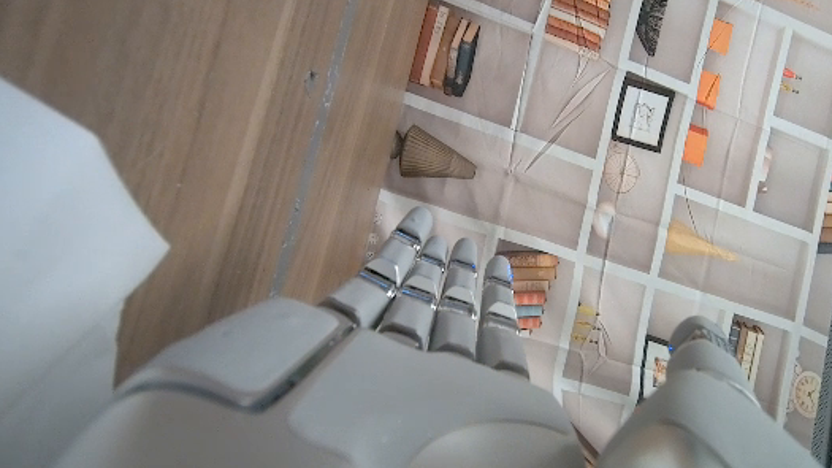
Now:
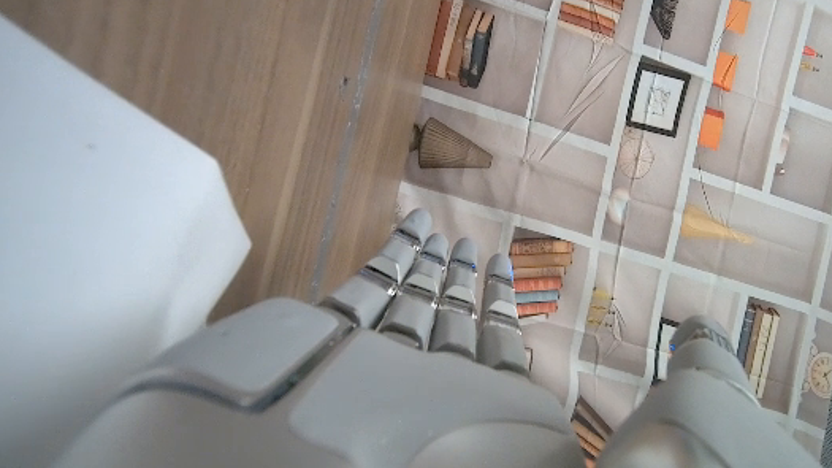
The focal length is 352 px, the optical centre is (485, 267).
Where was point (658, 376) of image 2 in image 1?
[644, 395]
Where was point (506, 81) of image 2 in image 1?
[491, 92]
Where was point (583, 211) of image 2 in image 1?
[569, 225]
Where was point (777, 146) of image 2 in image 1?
[759, 164]
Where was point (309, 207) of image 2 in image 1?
[266, 209]
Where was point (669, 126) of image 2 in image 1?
[654, 141]
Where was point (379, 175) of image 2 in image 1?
[355, 180]
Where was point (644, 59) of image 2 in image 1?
[629, 75]
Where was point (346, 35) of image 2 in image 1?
[313, 26]
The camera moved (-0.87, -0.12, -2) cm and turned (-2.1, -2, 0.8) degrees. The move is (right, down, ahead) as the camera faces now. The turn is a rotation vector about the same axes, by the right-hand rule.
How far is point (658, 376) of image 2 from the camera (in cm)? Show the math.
In image 1: (644, 395)
Lens distortion: small, but non-square pixels can throw off triangulation
Estimated depth ≈ 62.8 cm
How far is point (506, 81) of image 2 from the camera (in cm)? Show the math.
In image 1: (491, 92)
Lens distortion: small, but non-square pixels can throw off triangulation
Estimated depth ≈ 58.3 cm
